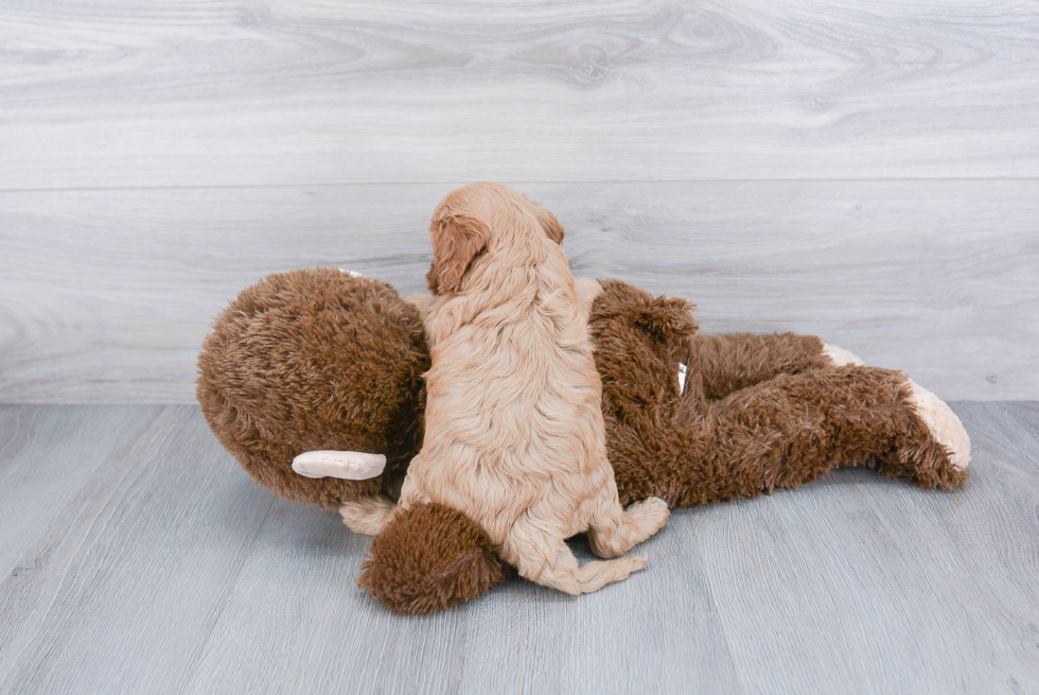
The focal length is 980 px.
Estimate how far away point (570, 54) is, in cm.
80.6
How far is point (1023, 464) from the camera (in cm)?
82.3
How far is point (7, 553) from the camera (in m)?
0.738
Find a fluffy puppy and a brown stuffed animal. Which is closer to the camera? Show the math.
Fluffy puppy: pixel (521, 396), depth ≈ 66.5 cm
Brown stuffed animal: pixel (648, 406), depth ≈ 74.5 cm
Comparison: 66.5 < 74.5
Closer: fluffy puppy
